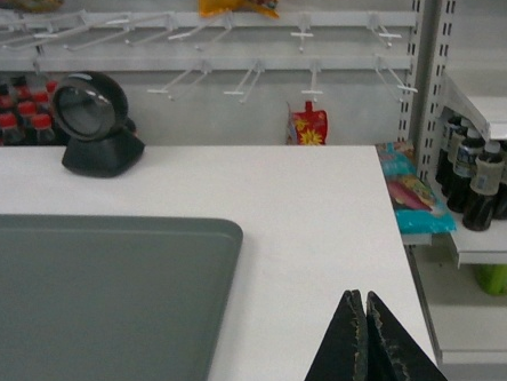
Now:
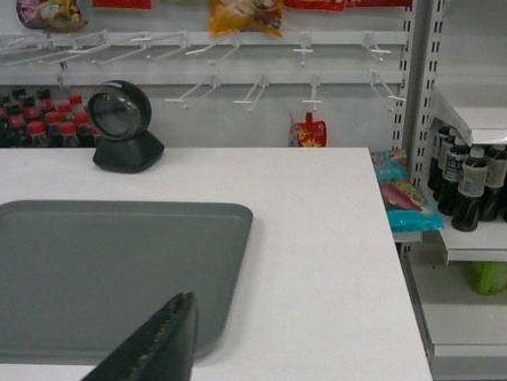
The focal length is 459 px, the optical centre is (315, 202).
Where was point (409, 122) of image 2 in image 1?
[416, 111]
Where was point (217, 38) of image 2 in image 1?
[207, 19]
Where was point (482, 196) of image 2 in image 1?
[497, 193]
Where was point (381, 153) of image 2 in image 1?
[386, 145]
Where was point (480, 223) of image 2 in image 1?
[493, 222]
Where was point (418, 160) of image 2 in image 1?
[426, 152]
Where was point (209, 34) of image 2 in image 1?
[198, 15]
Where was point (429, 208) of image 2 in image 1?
[440, 207]
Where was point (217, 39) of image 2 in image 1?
[207, 20]
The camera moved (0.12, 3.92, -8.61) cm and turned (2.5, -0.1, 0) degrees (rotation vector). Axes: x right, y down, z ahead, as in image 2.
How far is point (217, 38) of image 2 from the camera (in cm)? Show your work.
Same point in image 1: (207, 19)
Lens distortion: small
Without the rotation = (207, 19) rotated by (-2.5, 0.1, 0) degrees = (210, 42)
Shift in x = 210 - 217 = -7 px, too small to triangulate
Depth ~ 110.6 cm
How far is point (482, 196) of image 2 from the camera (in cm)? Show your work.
Same point in image 1: (497, 193)
Lens distortion: small
Without the rotation = (497, 193) rotated by (-2.5, 0.1, 0) degrees = (498, 213)
Shift in y = 213 - 196 = 17 px
Pixels from centre = 213 - 202 = 11 px
Depth = (focal length * move down - pixels from centre * move ahead) / shift = (459 * 3.92 - 11 * (-8.61)) / 17 = (1799.28 - (-94.71)) / 17 = 1893.99 / 17 = 111.4 cm
